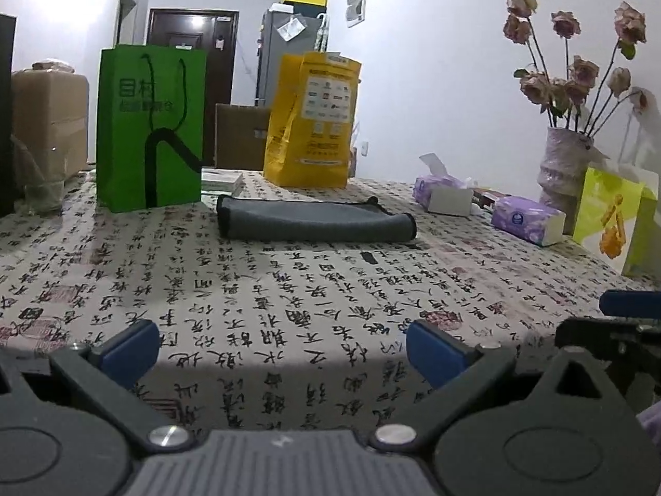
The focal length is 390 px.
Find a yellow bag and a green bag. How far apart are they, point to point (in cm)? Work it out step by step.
Yellow bag: at (313, 109), depth ≈ 80.8 cm
Green bag: at (151, 88), depth ≈ 56.7 cm
Gap across the image ≈ 27.6 cm
Depth gap = 80.8 − 56.7 = 24.1 cm
Straight-line distance = √(gap across the image² + depth gap²) = √(27.6² + 24.1²) = 36.6 cm
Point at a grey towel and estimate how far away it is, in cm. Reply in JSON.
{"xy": [243, 220], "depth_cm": 51.5}
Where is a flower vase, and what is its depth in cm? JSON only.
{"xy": [570, 152], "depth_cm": 68.2}
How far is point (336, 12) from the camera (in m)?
2.889
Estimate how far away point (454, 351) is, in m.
0.103
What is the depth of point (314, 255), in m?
0.495
